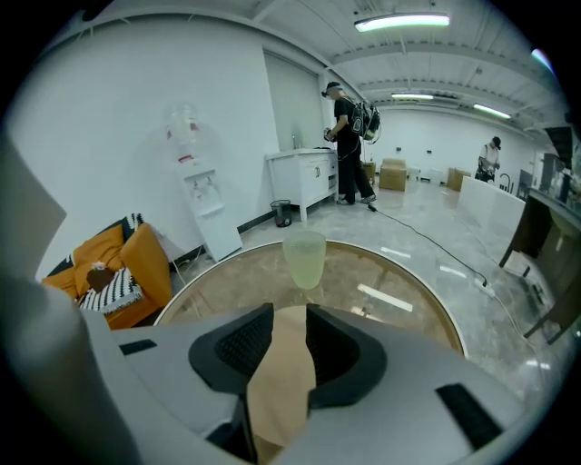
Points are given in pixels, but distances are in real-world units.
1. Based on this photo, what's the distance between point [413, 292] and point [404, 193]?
3.10 m
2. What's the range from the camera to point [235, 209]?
1.45 m
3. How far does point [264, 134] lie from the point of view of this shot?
1.41 m
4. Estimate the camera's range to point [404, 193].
2.28 m
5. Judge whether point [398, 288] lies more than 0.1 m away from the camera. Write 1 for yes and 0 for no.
1
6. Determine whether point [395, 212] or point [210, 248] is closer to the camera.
Point [210, 248]
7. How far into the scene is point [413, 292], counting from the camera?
0.23 m
